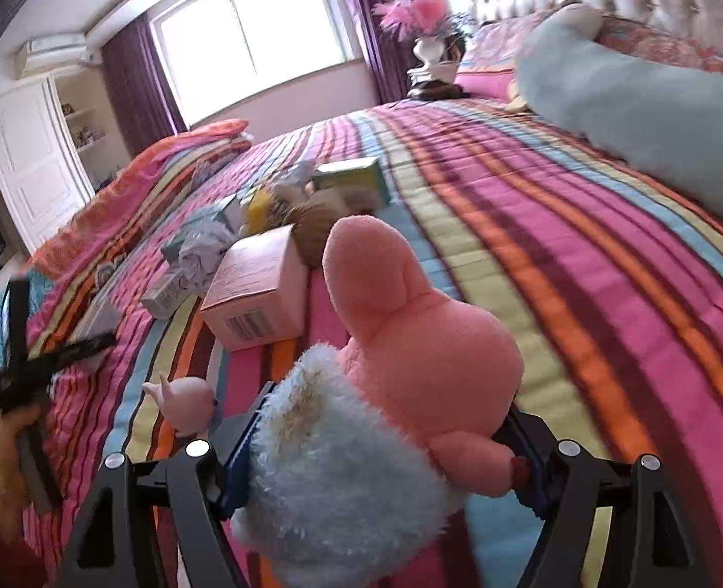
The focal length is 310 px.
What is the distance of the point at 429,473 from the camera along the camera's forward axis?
0.223 feet

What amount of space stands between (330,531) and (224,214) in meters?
0.377

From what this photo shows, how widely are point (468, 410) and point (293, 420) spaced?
0.146 ft

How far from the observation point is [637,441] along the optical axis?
8.9cm

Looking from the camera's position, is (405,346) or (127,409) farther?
(127,409)

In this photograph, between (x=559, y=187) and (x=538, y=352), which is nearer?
(x=538, y=352)

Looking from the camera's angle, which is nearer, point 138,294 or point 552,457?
point 552,457

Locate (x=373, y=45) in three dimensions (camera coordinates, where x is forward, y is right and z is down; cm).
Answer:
(184.0, 4.8, -189.4)

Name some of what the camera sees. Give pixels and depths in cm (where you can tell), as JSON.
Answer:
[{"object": "vase", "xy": [432, 62]}, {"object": "pink box", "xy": [256, 291], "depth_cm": 18.6}, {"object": "green box", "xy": [350, 182], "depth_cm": 31.0}, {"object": "small pink toy", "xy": [190, 403], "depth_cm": 16.1}]

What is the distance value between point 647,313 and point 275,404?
0.678 feet

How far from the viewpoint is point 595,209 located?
0.225m

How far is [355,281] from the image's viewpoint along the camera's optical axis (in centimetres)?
8.4

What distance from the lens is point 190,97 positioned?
7.061 ft

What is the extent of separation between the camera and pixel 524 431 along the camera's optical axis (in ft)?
0.245

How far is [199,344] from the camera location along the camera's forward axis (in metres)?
0.240

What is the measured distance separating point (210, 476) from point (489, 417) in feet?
0.245

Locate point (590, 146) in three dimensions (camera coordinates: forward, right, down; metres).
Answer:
(0.357, 0.354, -0.240)

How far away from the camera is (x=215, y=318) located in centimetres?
19.7
